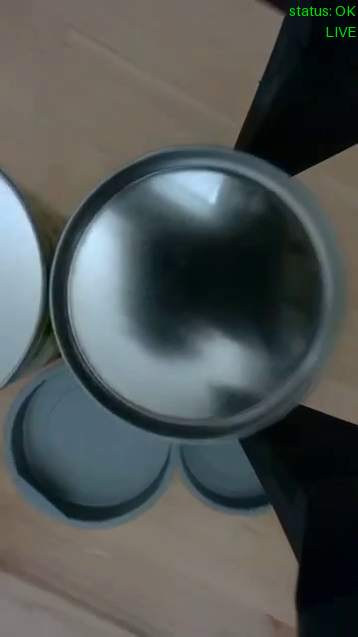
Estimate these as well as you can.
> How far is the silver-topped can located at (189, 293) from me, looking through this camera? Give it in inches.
approximately 3.0 in
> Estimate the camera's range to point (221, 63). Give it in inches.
approximately 6.6 in
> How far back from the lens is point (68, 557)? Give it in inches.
approximately 7.0 in
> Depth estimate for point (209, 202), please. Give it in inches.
approximately 2.9 in
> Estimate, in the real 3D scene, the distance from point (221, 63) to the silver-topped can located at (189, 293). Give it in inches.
approximately 6.2 in
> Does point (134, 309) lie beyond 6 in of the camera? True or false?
false
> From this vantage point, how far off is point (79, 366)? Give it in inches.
approximately 3.1 in
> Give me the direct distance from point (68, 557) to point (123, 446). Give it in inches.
approximately 4.4 in
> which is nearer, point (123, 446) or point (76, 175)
point (123, 446)
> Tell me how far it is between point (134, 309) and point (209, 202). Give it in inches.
approximately 1.2 in
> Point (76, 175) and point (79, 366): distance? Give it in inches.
approximately 5.1 in
